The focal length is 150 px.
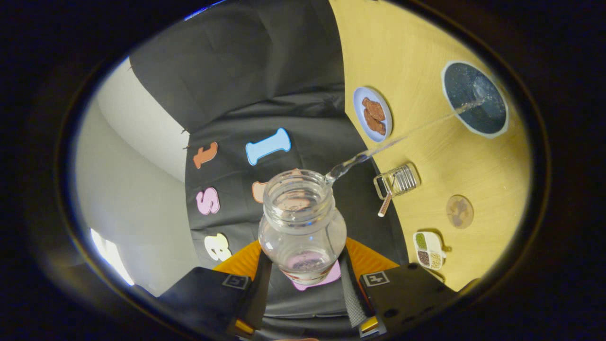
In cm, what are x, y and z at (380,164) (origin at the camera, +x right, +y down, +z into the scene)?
(29.8, -5.5, 58.0)

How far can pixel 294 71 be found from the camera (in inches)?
34.01

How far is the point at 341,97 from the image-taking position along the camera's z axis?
0.913 m

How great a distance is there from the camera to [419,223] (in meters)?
0.367

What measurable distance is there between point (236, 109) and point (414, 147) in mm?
1376

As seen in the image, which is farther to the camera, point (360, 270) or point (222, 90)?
point (222, 90)

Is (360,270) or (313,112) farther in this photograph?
(313,112)

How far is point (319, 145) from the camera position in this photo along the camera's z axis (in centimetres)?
87.3

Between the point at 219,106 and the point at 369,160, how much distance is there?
4.208 ft

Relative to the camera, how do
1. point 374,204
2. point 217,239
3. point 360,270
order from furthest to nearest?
point 217,239 → point 374,204 → point 360,270

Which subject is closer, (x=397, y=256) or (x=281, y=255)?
(x=281, y=255)

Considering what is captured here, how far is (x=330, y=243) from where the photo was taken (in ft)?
0.308

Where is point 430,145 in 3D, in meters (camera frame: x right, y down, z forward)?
(0.266, -0.077, 0.252)

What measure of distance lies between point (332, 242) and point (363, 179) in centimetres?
70.3

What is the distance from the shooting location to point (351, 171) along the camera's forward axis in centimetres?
77.6

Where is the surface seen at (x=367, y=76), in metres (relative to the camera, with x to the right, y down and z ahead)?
(0.193, -0.371, 0.371)

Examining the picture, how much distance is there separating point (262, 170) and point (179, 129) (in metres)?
1.253

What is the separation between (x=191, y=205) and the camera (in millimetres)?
1026

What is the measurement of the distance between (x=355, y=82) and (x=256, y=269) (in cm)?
66.7

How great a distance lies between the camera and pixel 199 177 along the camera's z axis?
108.9 cm

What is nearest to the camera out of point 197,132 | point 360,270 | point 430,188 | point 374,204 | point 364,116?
point 360,270

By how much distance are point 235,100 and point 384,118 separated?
47.10 inches

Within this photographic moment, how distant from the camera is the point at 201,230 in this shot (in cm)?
92.2
